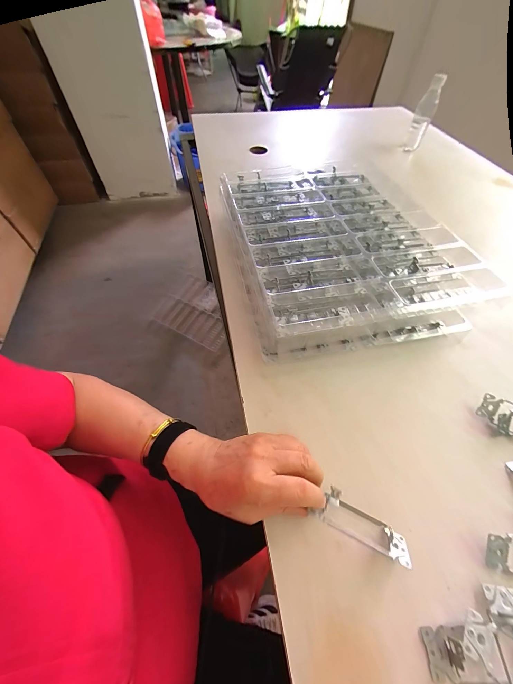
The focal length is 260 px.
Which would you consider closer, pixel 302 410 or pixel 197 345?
pixel 302 410

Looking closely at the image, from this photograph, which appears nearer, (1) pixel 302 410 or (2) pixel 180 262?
(1) pixel 302 410

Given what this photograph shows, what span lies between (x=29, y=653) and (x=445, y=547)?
0.350 metres

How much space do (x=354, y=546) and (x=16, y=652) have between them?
270mm

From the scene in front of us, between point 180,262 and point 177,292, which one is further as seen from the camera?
point 180,262

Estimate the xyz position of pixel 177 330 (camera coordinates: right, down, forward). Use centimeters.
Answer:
(-40.0, -5.7, 130.4)

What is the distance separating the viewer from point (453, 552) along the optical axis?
0.266 m

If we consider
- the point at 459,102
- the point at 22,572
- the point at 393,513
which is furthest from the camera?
the point at 459,102

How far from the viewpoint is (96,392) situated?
1.098ft

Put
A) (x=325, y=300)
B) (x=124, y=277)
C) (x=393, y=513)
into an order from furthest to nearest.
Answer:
(x=124, y=277) → (x=325, y=300) → (x=393, y=513)

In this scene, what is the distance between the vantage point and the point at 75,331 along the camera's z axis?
4.302ft

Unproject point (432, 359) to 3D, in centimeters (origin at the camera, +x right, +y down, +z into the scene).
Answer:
(27.2, 2.7, 39.5)

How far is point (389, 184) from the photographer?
53.3cm

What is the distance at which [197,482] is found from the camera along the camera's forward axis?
0.888 feet

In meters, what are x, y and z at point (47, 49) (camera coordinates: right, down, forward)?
(-1.241, -1.733, 1.519)

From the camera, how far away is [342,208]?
19.38 inches

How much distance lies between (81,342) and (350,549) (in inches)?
56.15

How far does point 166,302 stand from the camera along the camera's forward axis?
4.553 ft

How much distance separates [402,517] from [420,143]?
1.035 meters

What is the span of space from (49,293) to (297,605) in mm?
1812

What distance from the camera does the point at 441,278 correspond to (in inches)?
15.14

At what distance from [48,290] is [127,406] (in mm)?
1615

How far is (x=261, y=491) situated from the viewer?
0.781 ft
